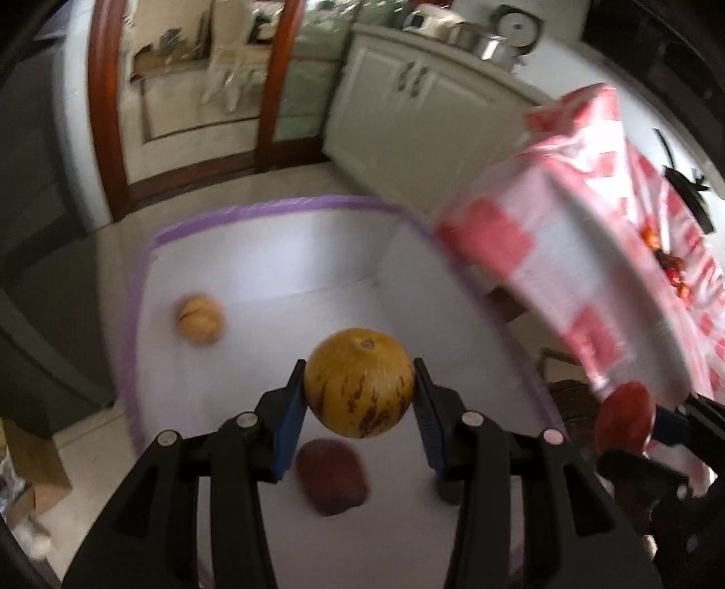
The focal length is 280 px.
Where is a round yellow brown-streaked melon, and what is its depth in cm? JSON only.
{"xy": [358, 375], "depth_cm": 9.0}
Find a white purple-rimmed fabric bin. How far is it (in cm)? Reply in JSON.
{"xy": [298, 271], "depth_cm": 28.8}
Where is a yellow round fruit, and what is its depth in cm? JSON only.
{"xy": [200, 324], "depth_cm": 21.6}
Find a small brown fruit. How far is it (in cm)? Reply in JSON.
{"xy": [331, 473], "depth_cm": 17.0}
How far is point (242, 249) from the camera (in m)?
0.231
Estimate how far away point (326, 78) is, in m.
1.070
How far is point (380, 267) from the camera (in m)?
0.336
